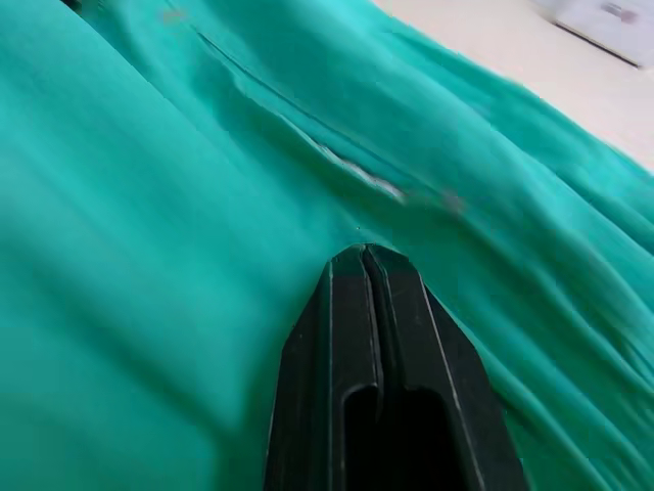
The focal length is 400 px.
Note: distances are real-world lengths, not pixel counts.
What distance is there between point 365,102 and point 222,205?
4.6 centimetres

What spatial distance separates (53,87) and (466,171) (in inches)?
3.75

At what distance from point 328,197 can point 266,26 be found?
58 mm

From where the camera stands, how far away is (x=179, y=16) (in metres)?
0.12

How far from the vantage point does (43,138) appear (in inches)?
3.20

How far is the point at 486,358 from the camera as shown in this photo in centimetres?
8.4

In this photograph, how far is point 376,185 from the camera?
0.320ft

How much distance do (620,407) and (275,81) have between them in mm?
112

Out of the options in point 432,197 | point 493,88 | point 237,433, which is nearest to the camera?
point 237,433

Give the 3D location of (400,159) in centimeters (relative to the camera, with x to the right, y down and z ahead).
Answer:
(1.8, -2.0, 9.9)

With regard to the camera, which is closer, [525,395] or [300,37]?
[525,395]

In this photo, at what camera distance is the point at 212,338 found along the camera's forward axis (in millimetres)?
74

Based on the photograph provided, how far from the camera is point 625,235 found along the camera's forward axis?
100 mm

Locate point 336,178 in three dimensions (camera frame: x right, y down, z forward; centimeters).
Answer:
(0.2, -1.6, 9.9)

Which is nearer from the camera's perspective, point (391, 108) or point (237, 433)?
point (237, 433)

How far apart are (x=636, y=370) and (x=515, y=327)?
0.03 meters

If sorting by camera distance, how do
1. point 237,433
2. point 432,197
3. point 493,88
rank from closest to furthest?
point 237,433 < point 432,197 < point 493,88

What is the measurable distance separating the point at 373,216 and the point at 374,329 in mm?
39

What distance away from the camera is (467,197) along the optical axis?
9.4 centimetres

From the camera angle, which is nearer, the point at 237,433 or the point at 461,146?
the point at 237,433

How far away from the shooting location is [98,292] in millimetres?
71

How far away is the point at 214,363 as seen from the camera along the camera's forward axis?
0.236 feet

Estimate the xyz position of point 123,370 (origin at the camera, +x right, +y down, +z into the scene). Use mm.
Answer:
(-35, 22, 67)
